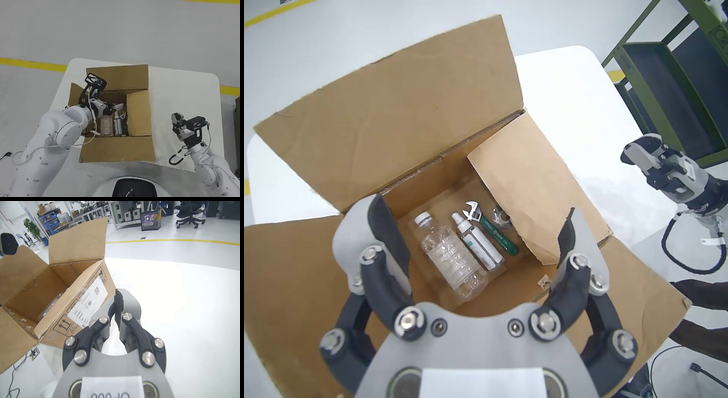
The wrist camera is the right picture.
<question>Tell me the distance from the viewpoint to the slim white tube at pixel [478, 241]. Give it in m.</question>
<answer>The slim white tube at pixel [478, 241] is at a depth of 0.349 m.</answer>
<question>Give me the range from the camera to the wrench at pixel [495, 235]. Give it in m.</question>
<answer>The wrench at pixel [495, 235] is at a depth of 0.364 m.</answer>
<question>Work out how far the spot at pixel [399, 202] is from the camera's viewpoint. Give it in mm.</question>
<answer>The spot at pixel [399, 202] is at a depth of 296 mm.</answer>
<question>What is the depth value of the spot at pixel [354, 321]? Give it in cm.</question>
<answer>In this image, the depth of the spot at pixel [354, 321] is roughly 6.9 cm.</answer>
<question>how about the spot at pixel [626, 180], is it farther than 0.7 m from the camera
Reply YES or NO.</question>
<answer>NO.</answer>
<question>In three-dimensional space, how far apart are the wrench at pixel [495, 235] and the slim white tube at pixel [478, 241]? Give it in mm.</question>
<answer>The straight-line distance between the wrench at pixel [495, 235] and the slim white tube at pixel [478, 241] is 37 mm.</answer>
